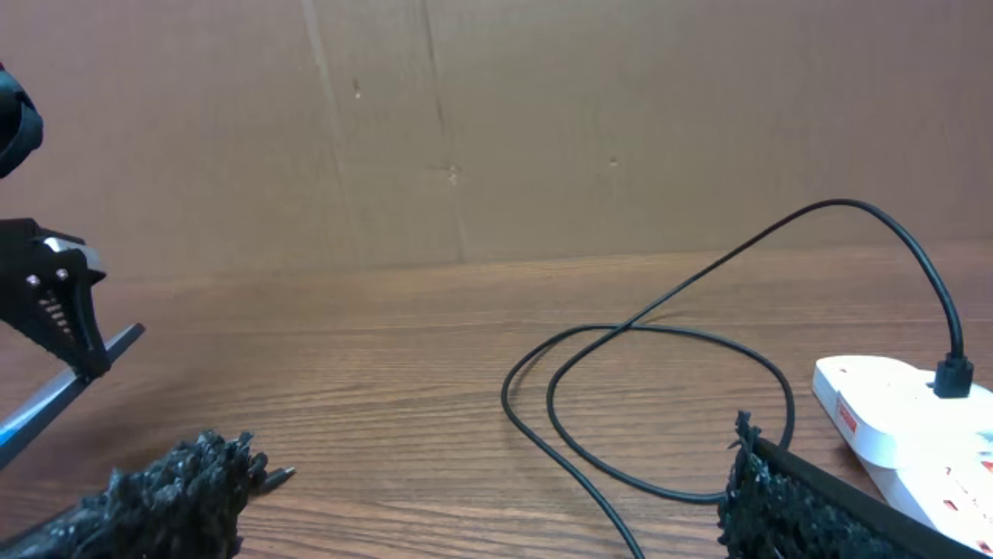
- Distance from the jaw tips to the connector along the approach axis? Round it. Tell me briefly.
- 14 cm in the pointing direction.
- gripper has to go right for the connector? Yes or no?
- Yes.
